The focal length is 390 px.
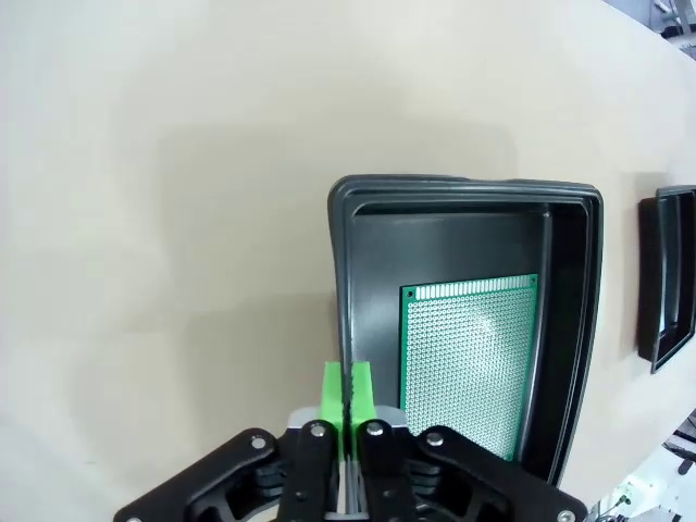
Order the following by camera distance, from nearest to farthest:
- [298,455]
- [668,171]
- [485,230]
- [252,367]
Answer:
[298,455]
[485,230]
[252,367]
[668,171]

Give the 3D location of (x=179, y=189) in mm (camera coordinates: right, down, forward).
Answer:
(-83, -38, 179)

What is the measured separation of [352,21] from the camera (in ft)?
0.64

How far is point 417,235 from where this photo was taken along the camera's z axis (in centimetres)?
15.6

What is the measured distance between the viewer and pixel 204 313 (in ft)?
0.63

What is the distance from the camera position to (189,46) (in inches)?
6.66

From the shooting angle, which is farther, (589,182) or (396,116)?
(589,182)

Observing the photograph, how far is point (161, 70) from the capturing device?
16.7 cm

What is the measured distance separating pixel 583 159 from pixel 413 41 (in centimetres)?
17.0

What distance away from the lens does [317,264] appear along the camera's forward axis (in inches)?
8.18

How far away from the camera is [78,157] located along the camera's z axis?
0.16m

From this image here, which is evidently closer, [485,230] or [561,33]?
[485,230]

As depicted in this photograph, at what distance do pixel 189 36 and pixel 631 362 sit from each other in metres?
0.48

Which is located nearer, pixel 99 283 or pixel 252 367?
pixel 99 283

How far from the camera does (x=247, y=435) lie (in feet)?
0.32

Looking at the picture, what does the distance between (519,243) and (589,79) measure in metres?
0.22

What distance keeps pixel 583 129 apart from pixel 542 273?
0.576 ft

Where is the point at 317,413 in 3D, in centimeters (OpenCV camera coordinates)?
(-1.0, 4.7, 11.9)

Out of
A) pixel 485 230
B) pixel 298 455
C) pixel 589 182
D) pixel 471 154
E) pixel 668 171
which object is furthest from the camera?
pixel 668 171

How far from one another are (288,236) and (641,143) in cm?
35.8

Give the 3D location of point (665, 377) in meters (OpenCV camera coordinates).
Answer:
(0.420, 0.149, 0.382)

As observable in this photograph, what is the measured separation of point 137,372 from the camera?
18.2cm

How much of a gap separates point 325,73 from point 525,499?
208 mm
